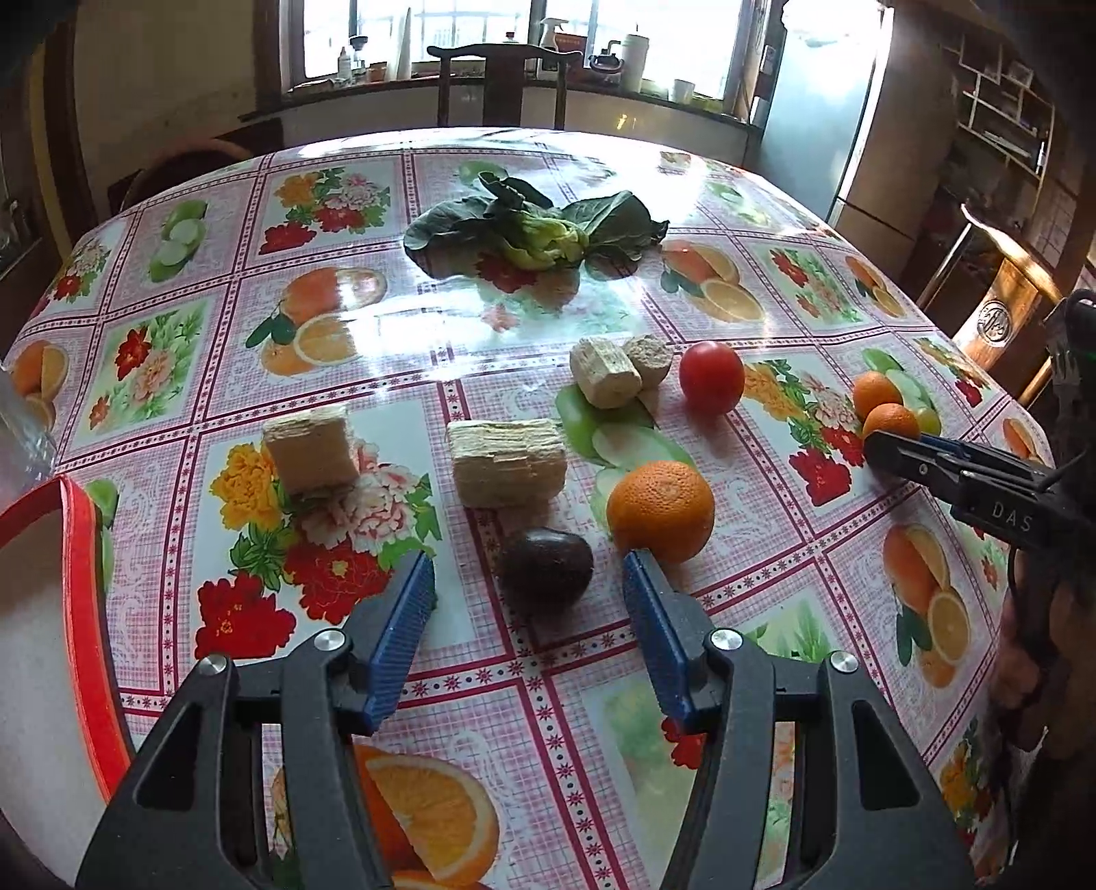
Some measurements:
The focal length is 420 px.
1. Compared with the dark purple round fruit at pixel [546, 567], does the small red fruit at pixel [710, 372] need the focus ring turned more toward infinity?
Yes.
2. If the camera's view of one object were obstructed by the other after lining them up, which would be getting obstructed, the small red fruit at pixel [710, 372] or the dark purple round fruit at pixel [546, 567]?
The small red fruit.
